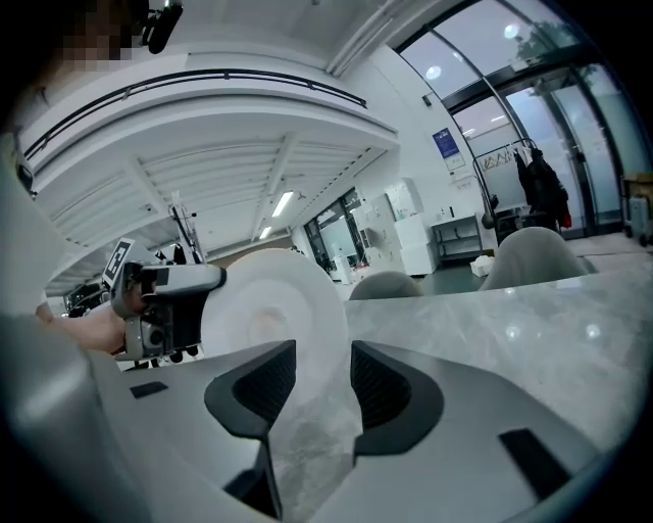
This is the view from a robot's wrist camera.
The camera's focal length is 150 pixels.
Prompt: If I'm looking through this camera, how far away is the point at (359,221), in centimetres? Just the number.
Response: 310.9

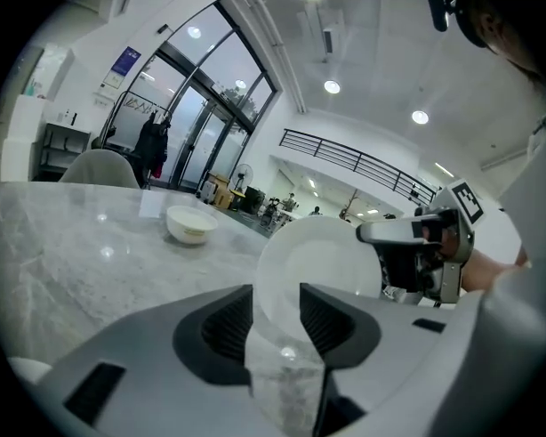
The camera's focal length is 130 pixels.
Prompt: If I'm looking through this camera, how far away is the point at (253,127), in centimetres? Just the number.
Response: 393.7

